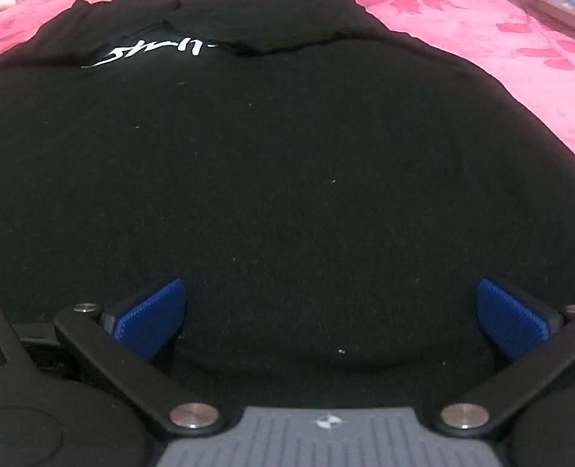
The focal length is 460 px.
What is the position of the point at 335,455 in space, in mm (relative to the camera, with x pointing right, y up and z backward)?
(6, -29, -54)

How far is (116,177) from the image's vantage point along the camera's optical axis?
0.208 metres

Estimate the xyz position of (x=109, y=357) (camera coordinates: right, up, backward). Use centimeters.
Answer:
(-3.1, -2.2, -7.4)

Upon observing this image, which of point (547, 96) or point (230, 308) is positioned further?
point (547, 96)

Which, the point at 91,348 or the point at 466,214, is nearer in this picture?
the point at 91,348

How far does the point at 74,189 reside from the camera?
0.202 meters

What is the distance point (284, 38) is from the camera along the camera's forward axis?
33.8 centimetres

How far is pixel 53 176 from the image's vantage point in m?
0.213

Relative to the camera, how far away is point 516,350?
0.099m

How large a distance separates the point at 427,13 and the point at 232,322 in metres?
0.417

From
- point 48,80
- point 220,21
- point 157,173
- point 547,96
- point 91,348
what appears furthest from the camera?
point 220,21

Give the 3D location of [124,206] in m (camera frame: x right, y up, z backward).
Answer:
(-0.071, 0.010, -0.191)

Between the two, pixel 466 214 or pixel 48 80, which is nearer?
pixel 466 214

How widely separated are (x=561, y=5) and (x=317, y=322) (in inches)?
17.90

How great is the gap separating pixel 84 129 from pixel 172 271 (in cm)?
13.7

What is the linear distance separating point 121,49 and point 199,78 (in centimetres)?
13.3

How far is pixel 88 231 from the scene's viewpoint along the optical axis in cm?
18.0

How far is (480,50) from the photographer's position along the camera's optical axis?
345mm

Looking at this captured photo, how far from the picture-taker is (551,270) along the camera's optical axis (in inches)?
5.66

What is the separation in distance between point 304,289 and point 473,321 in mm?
57

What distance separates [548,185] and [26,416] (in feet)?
0.644

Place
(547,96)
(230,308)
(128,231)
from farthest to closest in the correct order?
(547,96), (128,231), (230,308)

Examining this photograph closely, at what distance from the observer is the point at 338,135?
8.81 inches
